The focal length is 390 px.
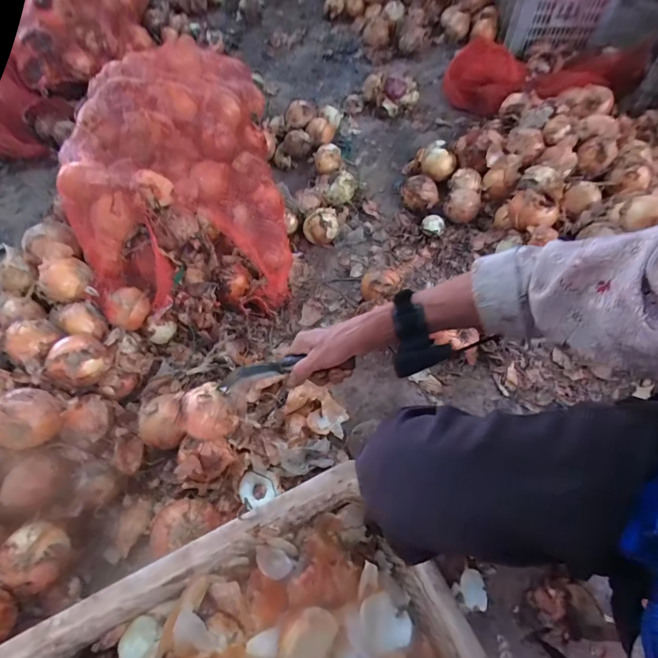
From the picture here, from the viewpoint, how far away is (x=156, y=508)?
0.677 metres

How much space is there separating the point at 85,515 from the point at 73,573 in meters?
0.086

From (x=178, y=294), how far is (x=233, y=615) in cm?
56.3

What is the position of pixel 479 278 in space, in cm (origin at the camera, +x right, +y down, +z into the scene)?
(16.0, -5.4, 40.8)

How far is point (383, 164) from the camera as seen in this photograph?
1.179 metres

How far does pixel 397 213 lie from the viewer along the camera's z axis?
101.5 cm

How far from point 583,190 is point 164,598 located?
1.122 metres

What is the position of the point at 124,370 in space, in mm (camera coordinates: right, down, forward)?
(-401, 81, 756)

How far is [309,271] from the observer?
94.6 cm

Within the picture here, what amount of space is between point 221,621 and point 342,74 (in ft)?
5.258

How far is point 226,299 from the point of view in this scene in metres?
0.832

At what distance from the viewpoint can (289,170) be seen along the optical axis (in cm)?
112.0

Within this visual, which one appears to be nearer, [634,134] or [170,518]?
[170,518]

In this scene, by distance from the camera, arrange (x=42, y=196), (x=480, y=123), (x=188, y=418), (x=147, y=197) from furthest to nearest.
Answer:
(x=480, y=123) → (x=42, y=196) → (x=147, y=197) → (x=188, y=418)

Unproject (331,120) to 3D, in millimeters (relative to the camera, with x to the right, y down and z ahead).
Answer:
(8, -644, 1192)

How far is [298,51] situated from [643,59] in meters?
1.172

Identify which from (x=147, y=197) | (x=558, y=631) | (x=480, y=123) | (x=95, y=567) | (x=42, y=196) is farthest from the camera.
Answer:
(x=480, y=123)

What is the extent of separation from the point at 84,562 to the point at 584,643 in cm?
77.9

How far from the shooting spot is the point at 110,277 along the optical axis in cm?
80.2

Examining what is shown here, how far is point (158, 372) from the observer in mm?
789

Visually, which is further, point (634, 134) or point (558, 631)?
point (634, 134)

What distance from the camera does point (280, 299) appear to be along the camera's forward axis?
84.0cm
